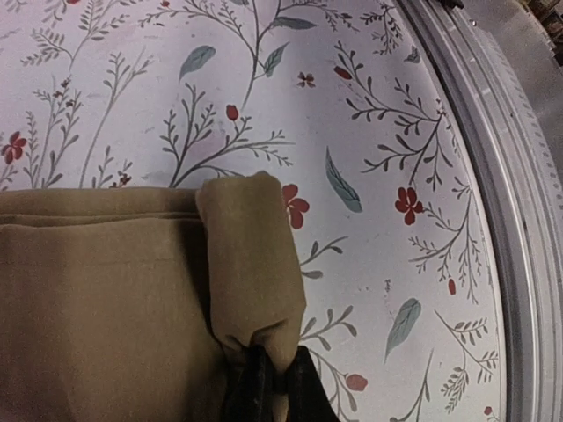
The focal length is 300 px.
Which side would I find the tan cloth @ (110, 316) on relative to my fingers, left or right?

left

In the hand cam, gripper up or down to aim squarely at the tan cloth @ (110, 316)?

up

